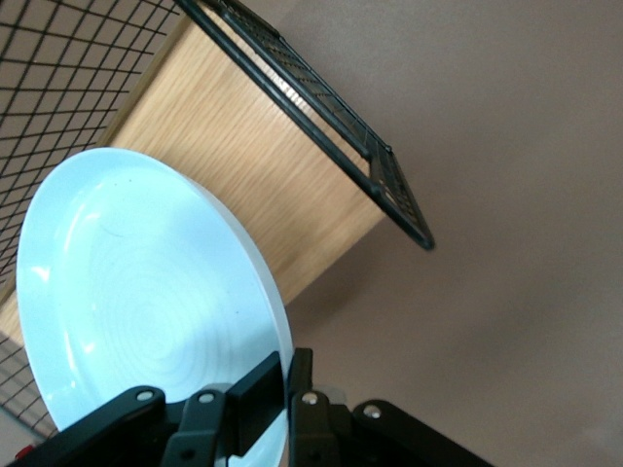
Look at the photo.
the plate at <146, 302> distance from viewpoint (inches) ... 8
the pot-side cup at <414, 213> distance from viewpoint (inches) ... pot-side cup not found
